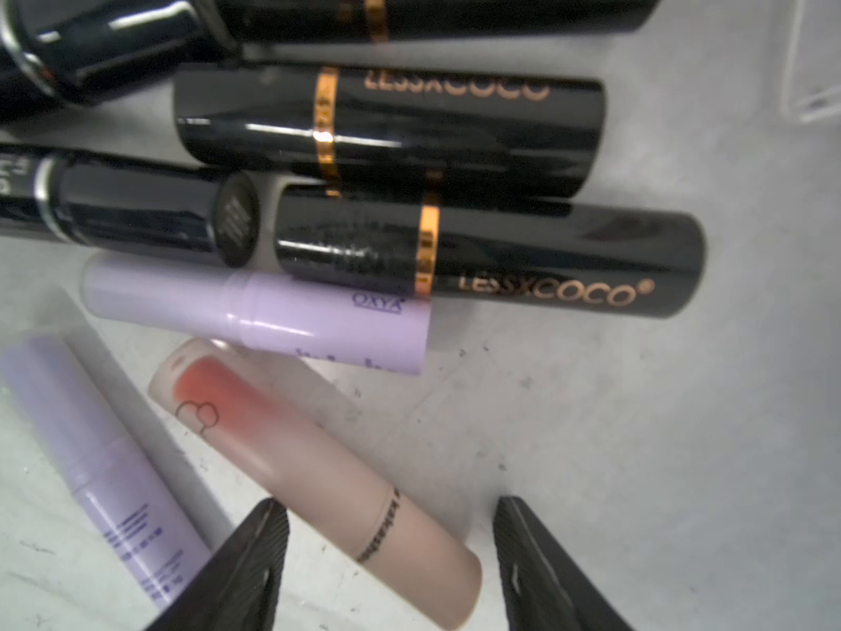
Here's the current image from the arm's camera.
- Is the lavender tube at (118, 489) neither right of the centre nor in the exact middle of the photo?
= yes
- Someone meant to say 'the left one' of the lavender tube at (118, 489) and the peach tube at (315, 476), as the camera sees them, but said 'the right one' by mistake. Which did they intend, the lavender tube at (118, 489) or the peach tube at (315, 476)?
= the lavender tube
